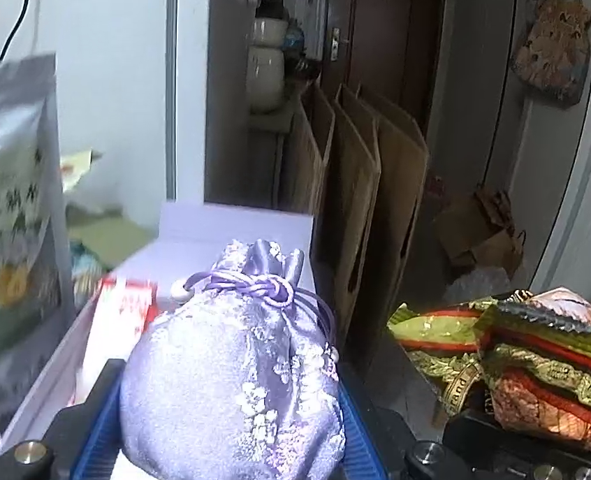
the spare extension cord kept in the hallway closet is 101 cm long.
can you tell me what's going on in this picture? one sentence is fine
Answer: a shiny lilac drawstring pouch with a floral pattern is up close between the gripper's fingers, with an open pale box, colorful shiny packets and folded cardboard around it.
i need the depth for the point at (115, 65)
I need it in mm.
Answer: 512
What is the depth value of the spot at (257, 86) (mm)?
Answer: 1230
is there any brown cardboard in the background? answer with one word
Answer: yes
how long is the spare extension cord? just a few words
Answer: 101 cm
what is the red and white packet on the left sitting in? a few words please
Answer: an open pale box
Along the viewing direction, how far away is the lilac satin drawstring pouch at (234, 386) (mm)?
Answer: 93
